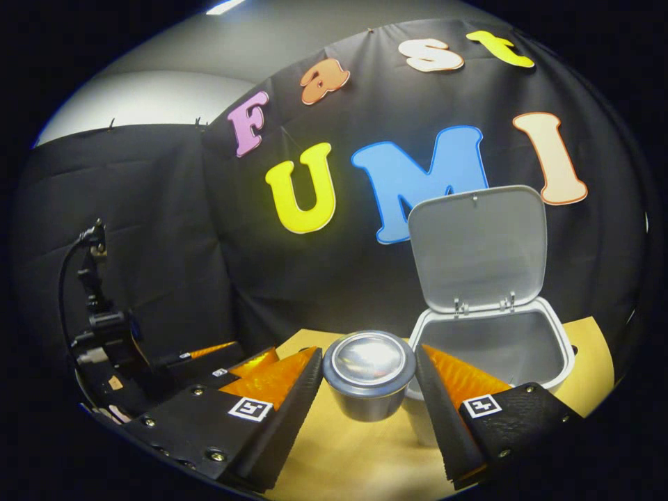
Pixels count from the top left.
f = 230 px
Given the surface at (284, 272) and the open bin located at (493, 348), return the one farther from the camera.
the surface at (284, 272)

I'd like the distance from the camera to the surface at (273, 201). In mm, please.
702 mm

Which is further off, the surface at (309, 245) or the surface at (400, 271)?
the surface at (309, 245)

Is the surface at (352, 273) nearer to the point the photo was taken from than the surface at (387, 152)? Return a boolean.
false

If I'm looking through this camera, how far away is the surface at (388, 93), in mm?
444 mm

